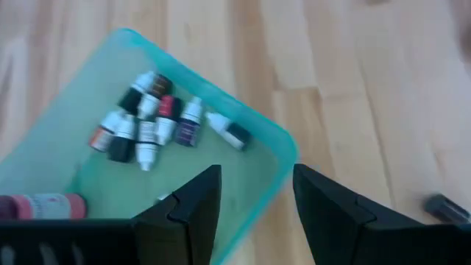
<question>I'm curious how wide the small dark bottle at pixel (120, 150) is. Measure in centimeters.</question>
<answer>1.9 centimeters.</answer>
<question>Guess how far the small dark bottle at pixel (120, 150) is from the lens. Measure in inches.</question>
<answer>8.9 inches.</answer>
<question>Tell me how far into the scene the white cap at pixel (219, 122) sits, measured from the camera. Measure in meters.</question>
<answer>0.223 meters.</answer>
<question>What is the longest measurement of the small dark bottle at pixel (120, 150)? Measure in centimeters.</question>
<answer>4.7 centimeters.</answer>
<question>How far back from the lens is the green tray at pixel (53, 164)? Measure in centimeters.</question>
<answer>24.0 centimeters.</answer>
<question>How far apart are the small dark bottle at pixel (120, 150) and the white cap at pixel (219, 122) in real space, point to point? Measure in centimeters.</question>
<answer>9.9 centimeters.</answer>
